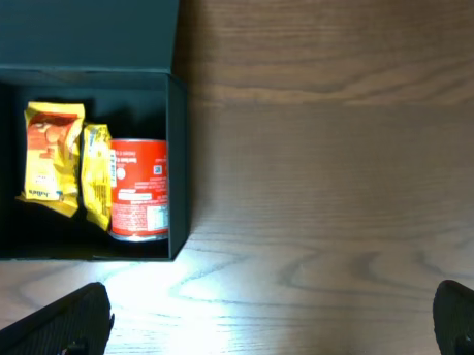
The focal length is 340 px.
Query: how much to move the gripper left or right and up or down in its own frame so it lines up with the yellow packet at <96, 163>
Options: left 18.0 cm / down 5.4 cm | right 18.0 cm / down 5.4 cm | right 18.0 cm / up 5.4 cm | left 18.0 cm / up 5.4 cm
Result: left 18.0 cm / down 5.4 cm
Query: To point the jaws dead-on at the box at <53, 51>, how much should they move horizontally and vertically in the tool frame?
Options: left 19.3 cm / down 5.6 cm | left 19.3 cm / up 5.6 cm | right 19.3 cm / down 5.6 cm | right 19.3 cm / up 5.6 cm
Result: left 19.3 cm / up 5.6 cm
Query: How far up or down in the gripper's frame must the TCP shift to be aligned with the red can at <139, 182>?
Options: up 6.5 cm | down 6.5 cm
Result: down 6.5 cm
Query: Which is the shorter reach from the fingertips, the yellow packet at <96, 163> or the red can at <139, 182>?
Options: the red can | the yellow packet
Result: the red can
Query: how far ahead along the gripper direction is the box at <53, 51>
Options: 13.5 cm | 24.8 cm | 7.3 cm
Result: 24.8 cm
